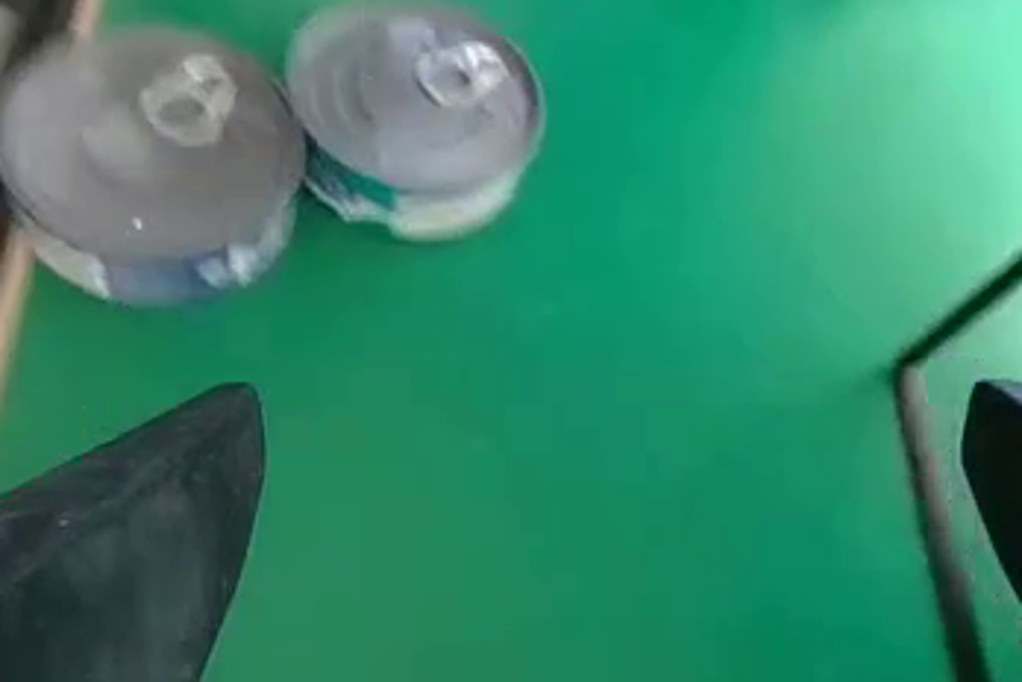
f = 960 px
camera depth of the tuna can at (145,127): 29 centimeters
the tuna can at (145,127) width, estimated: 8 centimeters
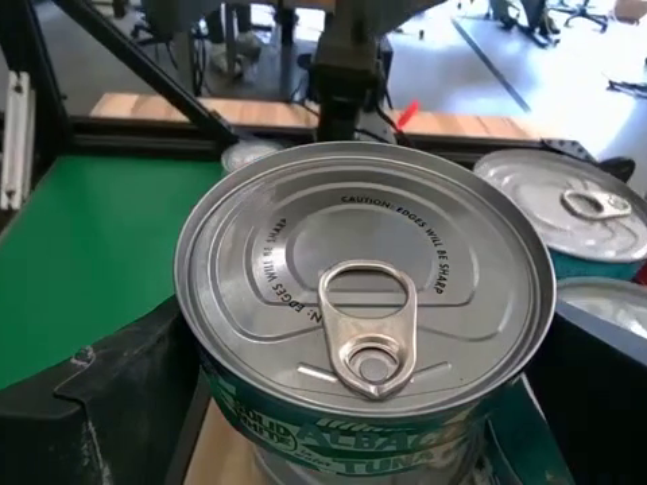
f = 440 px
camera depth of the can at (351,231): 11 centimeters
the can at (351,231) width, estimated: 7 centimeters
